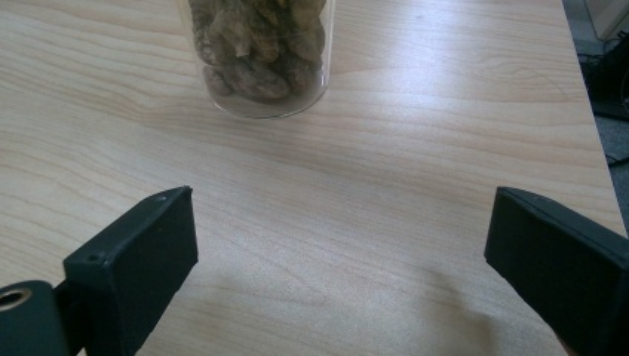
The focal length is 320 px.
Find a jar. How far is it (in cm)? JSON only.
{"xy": [260, 40], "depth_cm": 12.1}
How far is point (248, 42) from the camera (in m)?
0.121
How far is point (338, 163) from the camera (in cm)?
13.8
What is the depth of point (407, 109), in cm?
15.8
